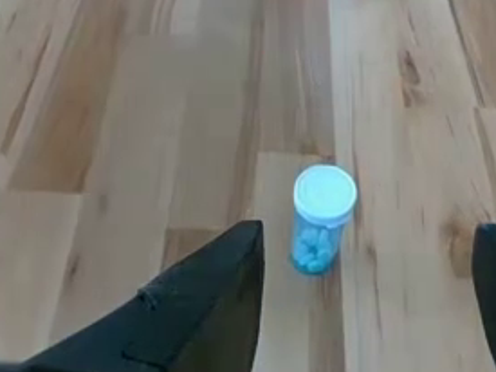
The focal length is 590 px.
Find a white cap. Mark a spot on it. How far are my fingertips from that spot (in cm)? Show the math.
Where the fingertips would meet: pixel (381, 251), depth ~ 11.0 cm
White cap: pixel (325, 183), depth ~ 24.5 cm
Forward = object depth - fingertip depth = 24.5 - 11.0 = 13.5 cm
Right of the fingertips ~ -1.1 cm
Down from the fingertips ~ -0.5 cm
Distance = sqrt(forward**2 + right**2 + down**2) = sqrt(13.5**2 + (-1.1)**2 + (-0.5)**2) = 13.6 cm
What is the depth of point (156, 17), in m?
0.376
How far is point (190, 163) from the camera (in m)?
0.314
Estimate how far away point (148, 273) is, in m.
0.274
